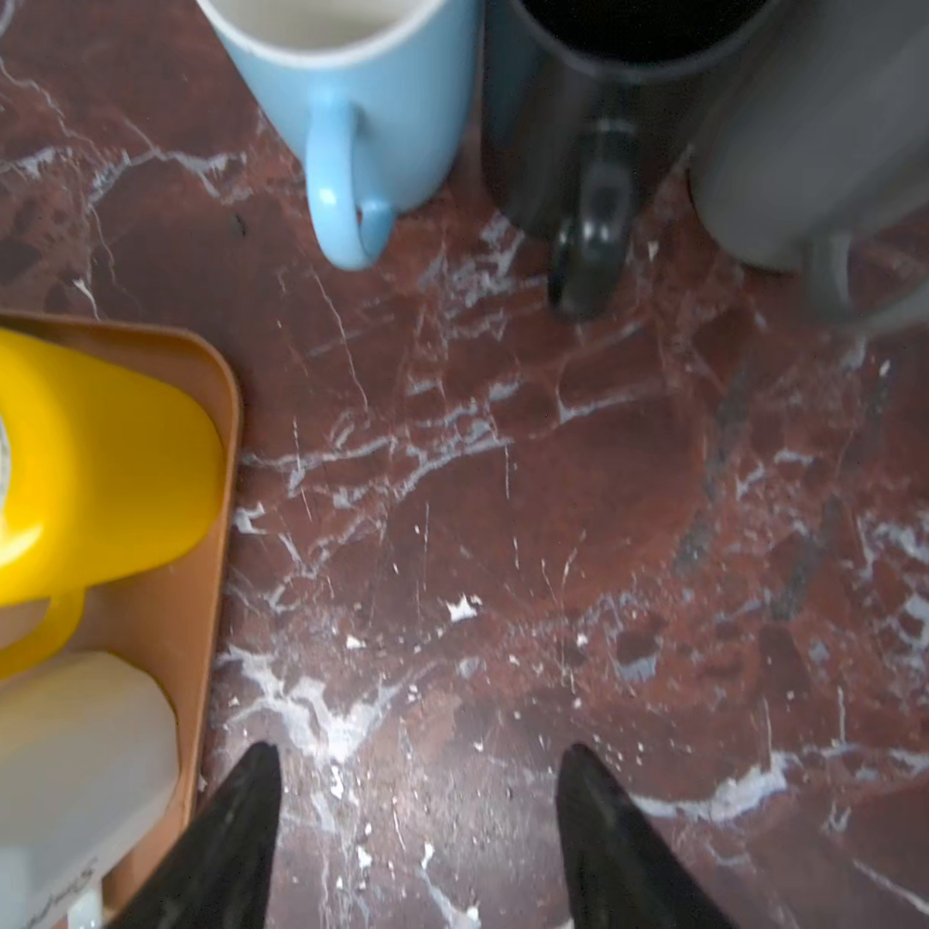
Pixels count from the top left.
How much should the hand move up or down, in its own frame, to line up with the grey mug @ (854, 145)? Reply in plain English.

The up/down offset of the grey mug @ (854, 145) from the tool axis, in the tool frame, is 9.7 centimetres up.

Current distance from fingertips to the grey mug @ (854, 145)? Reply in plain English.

Right now, the grey mug @ (854, 145) is 19.1 centimetres from the gripper tips.

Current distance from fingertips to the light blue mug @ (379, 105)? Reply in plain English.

Right now, the light blue mug @ (379, 105) is 15.8 centimetres from the gripper tips.

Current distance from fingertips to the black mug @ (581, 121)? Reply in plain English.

Right now, the black mug @ (581, 121) is 16.2 centimetres from the gripper tips.

